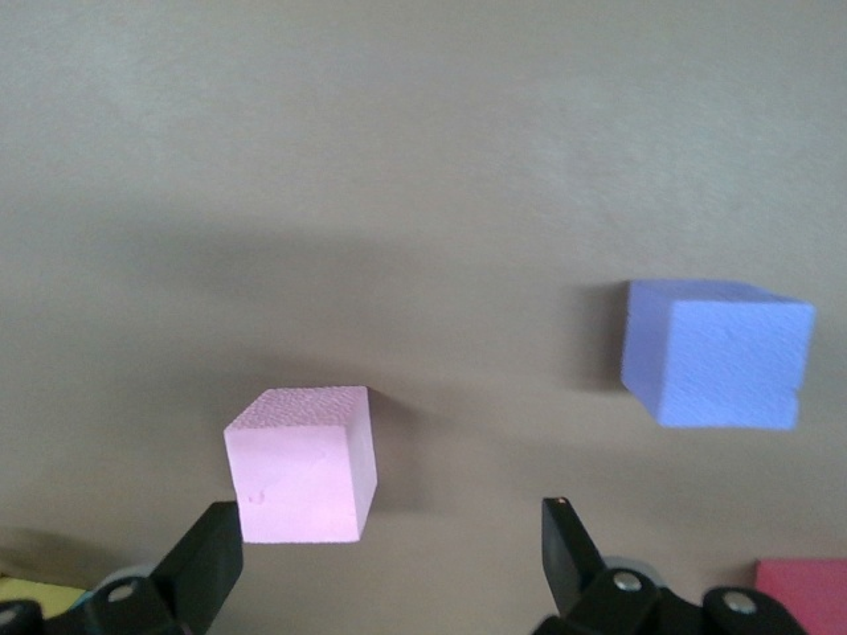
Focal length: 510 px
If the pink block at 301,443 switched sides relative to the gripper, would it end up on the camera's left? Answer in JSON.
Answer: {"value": "no"}
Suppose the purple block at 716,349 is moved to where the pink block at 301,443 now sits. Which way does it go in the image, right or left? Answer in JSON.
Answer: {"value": "left"}
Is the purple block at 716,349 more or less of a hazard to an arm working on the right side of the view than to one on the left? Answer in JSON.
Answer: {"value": "more"}
